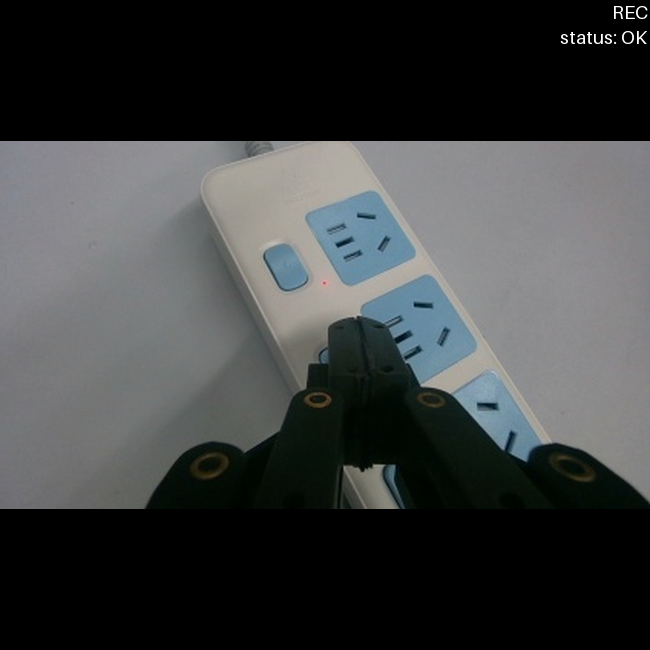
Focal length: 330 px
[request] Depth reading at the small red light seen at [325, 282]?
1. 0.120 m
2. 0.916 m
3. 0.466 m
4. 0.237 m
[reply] 1
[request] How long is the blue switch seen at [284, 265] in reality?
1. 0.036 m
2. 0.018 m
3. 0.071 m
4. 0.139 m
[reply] 2
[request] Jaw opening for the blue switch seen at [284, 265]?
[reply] 0.012 m
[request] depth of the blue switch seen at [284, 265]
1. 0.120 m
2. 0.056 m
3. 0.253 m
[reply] 1
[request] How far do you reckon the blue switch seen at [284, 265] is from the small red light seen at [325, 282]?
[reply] 0.016 m
